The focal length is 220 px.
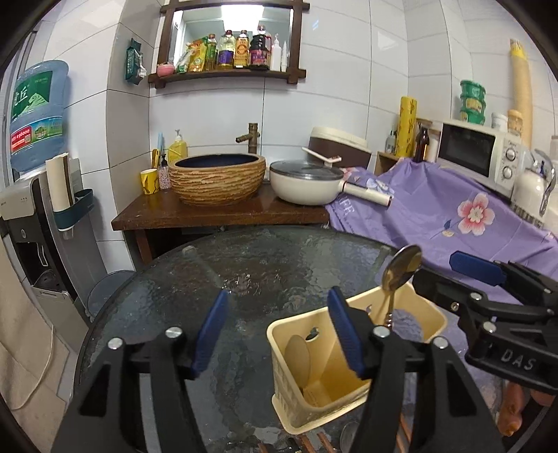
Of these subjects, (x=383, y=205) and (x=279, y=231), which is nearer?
(x=279, y=231)

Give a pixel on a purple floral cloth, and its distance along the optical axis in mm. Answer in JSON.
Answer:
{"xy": [453, 216], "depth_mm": 617}

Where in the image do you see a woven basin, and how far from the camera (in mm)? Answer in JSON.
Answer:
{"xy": [218, 177], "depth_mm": 649}

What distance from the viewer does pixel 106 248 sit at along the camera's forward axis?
708mm

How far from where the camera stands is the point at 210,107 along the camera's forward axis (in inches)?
34.75

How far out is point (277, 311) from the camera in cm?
35.0

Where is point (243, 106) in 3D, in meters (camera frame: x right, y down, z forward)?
(-0.174, -0.642, 0.912)

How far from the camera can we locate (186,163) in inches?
32.58

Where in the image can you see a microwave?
(478,155)

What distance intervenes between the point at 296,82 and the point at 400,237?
86.1 centimetres

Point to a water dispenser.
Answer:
(31, 194)

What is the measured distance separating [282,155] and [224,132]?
1.082 feet

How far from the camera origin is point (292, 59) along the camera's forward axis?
0.790m

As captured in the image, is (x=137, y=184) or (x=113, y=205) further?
(x=137, y=184)

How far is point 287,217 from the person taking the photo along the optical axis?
2.337ft

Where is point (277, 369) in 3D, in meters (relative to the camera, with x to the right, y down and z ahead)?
(-0.001, 0.102, 0.139)

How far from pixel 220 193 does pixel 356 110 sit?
90.6 centimetres

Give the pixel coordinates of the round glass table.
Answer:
[243, 278]

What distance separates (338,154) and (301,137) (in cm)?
28.2

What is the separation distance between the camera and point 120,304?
12.28 inches

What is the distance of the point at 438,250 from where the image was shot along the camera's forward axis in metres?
0.571

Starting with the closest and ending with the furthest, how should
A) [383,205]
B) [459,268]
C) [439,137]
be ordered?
[459,268]
[383,205]
[439,137]

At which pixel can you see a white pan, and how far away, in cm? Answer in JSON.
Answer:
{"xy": [307, 184], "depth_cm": 69.3}
